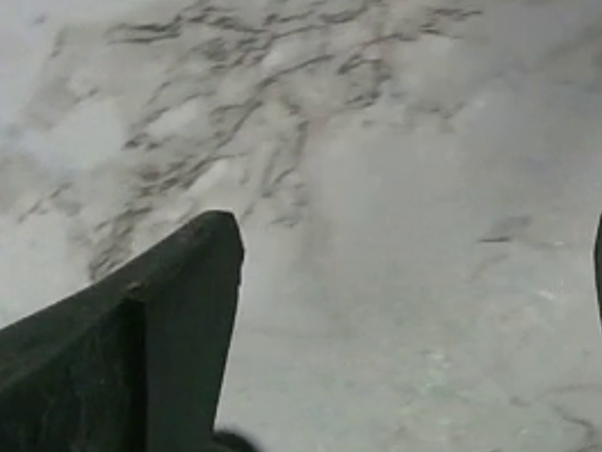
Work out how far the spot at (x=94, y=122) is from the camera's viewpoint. 25 centimetres.
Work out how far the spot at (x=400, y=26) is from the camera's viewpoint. 21 centimetres.
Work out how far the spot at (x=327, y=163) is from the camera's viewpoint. 23 centimetres.
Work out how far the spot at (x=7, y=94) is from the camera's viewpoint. 26 centimetres.
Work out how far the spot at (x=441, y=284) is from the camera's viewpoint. 24 centimetres.
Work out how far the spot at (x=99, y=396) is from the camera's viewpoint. 10 centimetres.
